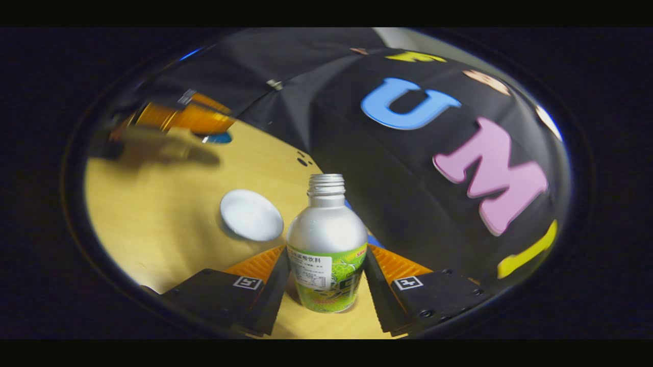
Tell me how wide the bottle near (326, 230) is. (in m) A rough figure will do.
0.06 m.
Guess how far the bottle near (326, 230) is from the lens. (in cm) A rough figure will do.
11 cm.
